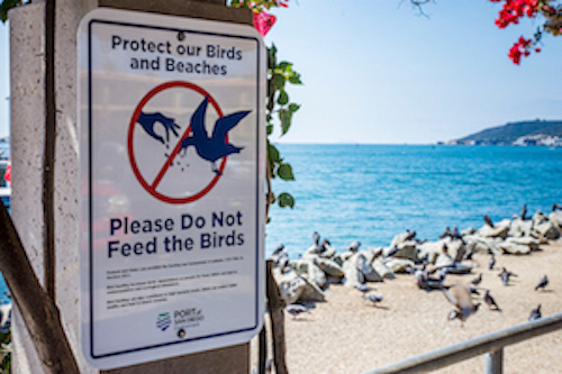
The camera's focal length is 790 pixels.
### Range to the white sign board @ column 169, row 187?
104.8cm

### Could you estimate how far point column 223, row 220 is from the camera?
109.2cm

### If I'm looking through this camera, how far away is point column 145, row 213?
103.4cm

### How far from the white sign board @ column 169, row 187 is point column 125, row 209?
6.6cm

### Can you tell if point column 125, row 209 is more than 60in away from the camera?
no

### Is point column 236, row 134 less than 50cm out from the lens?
no

